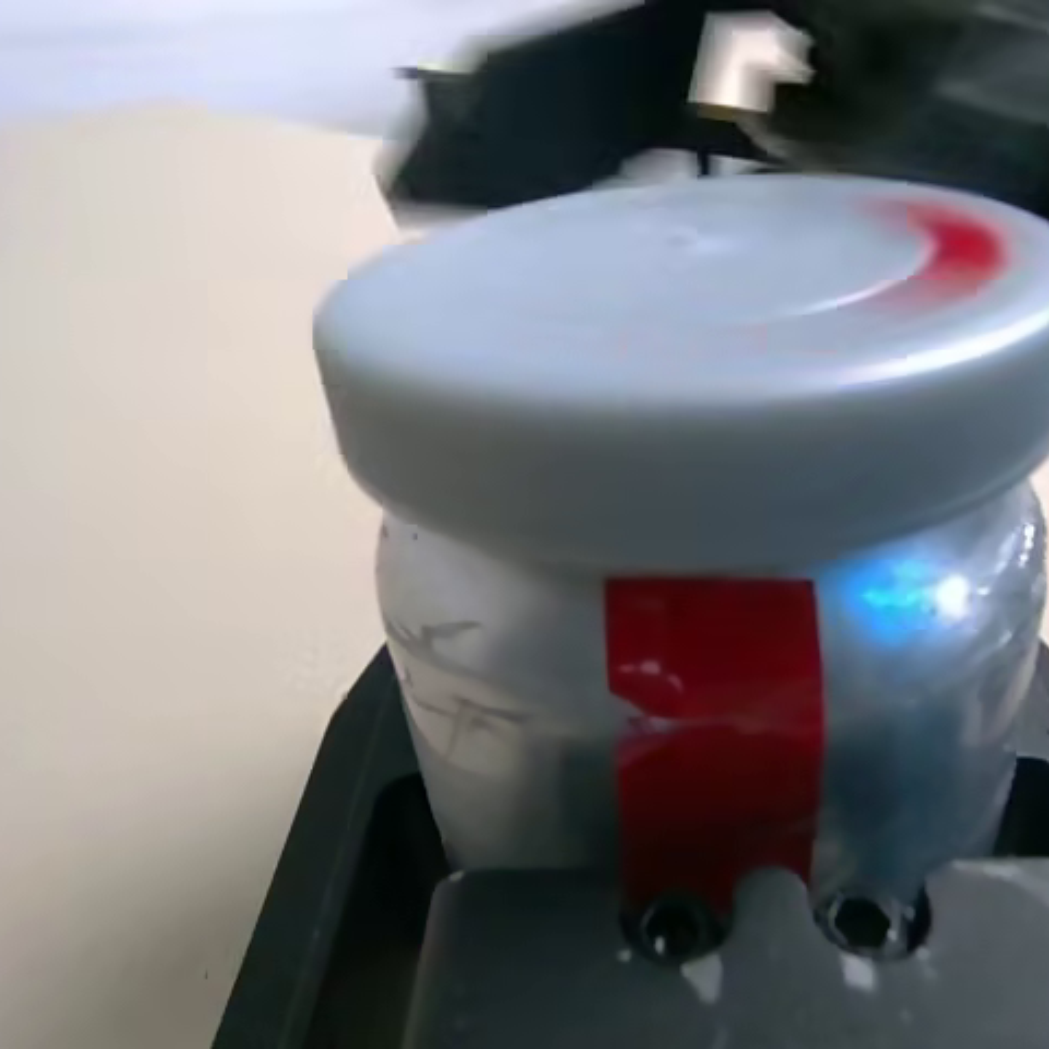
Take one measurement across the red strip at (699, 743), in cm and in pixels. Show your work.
Actual size ≈ 1.5 cm
Endpoints: (619, 743), (822, 743)
Apparent size = 822 - 619 = 203 px
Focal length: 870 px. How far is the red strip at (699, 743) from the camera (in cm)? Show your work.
Distance from the camera = focal length * actual size / apparent size = 870 * 1.5 / 203 = 6.4 cm
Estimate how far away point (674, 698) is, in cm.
6.2
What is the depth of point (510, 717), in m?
0.067
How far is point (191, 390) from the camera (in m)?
0.375
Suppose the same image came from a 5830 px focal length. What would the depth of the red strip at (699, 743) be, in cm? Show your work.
Distance from the camera = focal length * actual size / apparent size = 5830 * 1.5 / 203 = 43.1 cm
